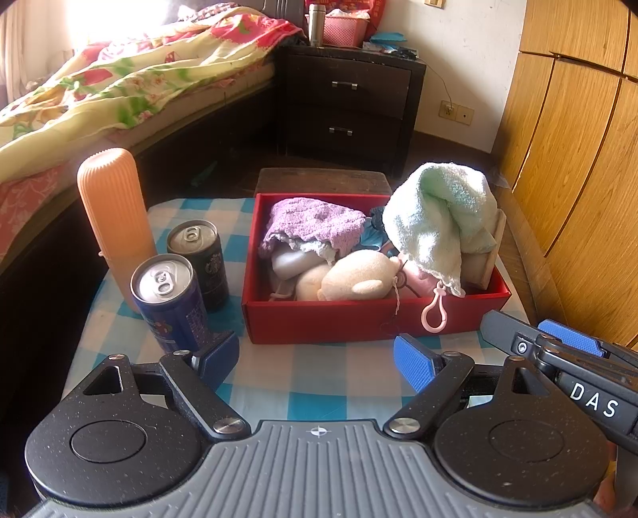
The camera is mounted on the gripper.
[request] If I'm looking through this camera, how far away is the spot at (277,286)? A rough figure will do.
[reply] 316 millimetres
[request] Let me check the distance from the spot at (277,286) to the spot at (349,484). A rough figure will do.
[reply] 278 millimetres
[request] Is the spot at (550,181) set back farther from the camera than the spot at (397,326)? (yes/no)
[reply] yes
